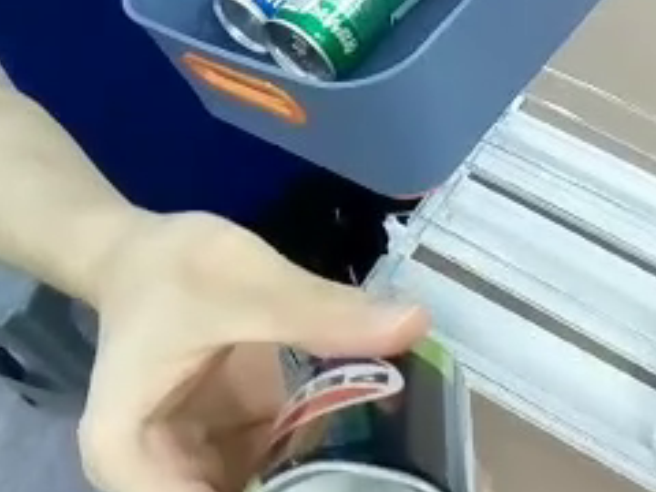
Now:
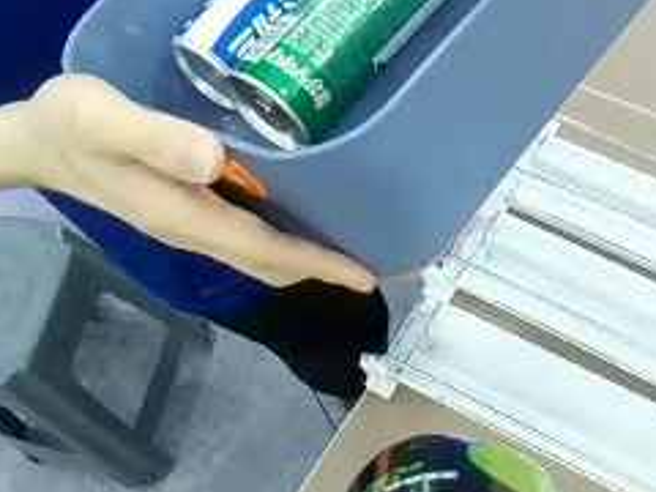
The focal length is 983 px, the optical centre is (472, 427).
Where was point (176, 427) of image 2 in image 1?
hidden
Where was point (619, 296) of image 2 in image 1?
[563, 257]
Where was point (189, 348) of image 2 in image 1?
hidden
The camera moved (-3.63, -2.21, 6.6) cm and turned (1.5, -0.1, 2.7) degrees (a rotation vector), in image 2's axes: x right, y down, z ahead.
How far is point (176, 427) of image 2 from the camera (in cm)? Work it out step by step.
Match in image 1: hidden, so can't triangulate
Estimated depth ≈ 171.7 cm
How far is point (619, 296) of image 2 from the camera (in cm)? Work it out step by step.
Match in image 1: (563, 257)
Lens distortion: small
With the camera's turn undone = (563, 257) rotated by (-1.5, 0.1, -2.7) degrees = (557, 279)
Parallax in x = 557 − 619 = -62 px
Pixels from centre = 557 − 472 = 85 px
Depth = (focal length × move right − pixels from centre × move ahead) / parallax = (983 × (-3.63) − 85 × 6.6) / (-62) = (-3568.29 − 561) / (-62) = -4129.29 / (-62) = 66.6 cm
